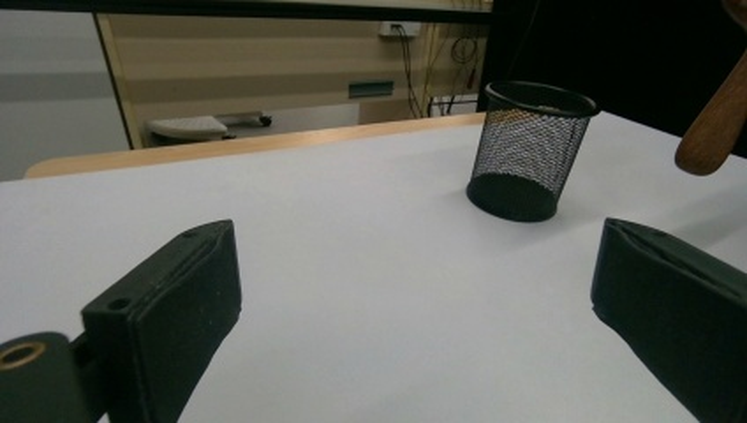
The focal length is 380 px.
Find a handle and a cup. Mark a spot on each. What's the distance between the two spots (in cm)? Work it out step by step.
Handle: at (712, 136), depth ≈ 27.0 cm
Cup: at (538, 117), depth ≈ 28.2 cm
Offset in the image plane ≈ 12.0 cm
Depth offset = 28.2 - 27.0 = 1.2 cm
Straight-line distance = √(offset in the image plane² + depth offset²) = √(12.0² + 1.2²) = 12.1 cm
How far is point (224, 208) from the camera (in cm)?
31.0
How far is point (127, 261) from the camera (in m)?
0.247
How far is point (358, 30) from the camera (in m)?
1.429
